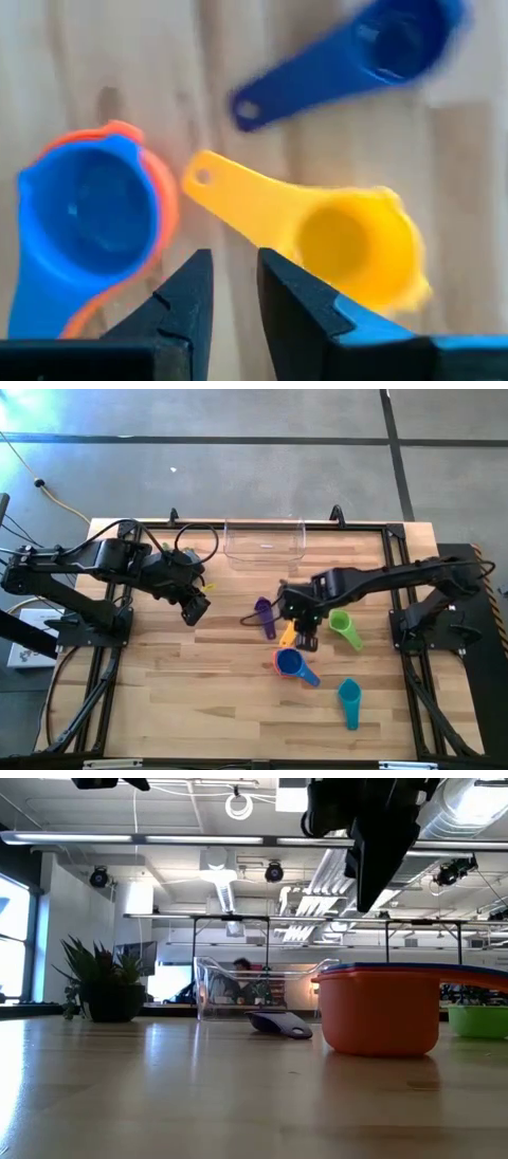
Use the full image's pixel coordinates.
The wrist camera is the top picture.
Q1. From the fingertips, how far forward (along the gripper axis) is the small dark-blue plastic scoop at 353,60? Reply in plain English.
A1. Moving straight along its axis, the tool tip reaches the level of the small dark-blue plastic scoop at 353,60 after 12 centimeters.

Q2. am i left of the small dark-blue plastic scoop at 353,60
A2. Yes

